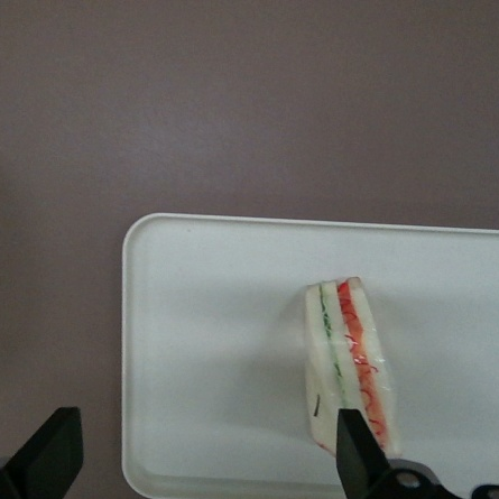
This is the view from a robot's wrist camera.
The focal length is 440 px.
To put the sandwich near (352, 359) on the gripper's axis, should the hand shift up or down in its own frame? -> Move the gripper down.
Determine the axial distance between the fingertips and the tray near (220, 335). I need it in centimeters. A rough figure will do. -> 22 cm.
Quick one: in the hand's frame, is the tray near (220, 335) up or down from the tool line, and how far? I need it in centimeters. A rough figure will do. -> The gripper should go 4 cm down.
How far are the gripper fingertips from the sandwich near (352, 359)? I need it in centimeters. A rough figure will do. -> That's about 18 cm.
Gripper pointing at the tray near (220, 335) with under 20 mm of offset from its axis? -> no
